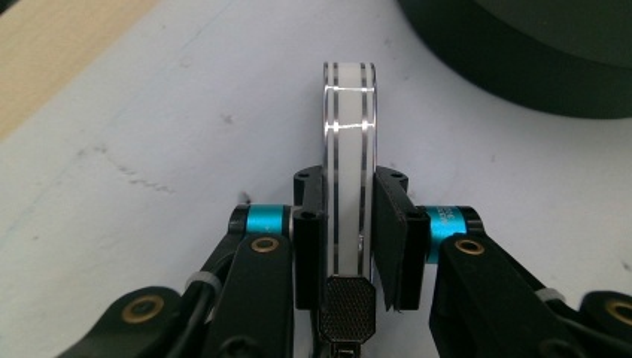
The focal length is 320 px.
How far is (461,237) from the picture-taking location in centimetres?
7.1

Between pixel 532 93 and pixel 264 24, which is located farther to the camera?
pixel 264 24

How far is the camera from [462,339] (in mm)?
64

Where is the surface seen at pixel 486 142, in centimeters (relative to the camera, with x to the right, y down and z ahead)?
(6.1, -1.3, 11.3)

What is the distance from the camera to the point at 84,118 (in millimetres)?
127

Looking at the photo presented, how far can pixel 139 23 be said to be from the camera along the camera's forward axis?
13.8cm

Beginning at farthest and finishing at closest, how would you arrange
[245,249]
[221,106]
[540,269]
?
[221,106]
[540,269]
[245,249]

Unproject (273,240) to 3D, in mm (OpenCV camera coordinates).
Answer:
(-9, 14, 70)

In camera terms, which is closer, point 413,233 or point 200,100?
point 413,233

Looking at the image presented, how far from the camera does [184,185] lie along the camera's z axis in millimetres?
117

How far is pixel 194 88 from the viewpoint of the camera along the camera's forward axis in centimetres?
12.7

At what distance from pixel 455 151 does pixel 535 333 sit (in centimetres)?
7.5

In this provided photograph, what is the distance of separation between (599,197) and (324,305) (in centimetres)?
10.0

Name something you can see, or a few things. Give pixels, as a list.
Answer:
- white band (348,127)

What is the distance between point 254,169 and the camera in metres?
0.116

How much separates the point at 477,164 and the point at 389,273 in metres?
0.059

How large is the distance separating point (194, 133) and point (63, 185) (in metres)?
0.053

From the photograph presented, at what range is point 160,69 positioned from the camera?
0.428ft
